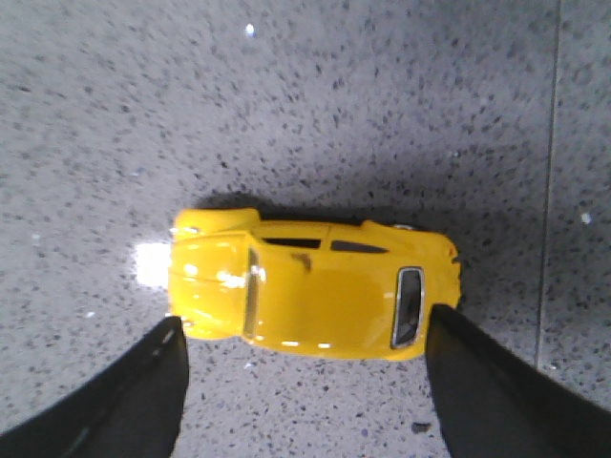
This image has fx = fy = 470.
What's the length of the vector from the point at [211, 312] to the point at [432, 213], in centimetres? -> 8.8 cm.
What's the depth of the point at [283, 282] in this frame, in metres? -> 0.148 m.
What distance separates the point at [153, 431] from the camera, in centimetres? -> 9.1 cm.
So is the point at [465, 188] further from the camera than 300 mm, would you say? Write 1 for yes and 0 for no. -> 0
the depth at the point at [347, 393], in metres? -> 0.187 m.
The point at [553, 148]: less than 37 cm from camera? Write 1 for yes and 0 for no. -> 1
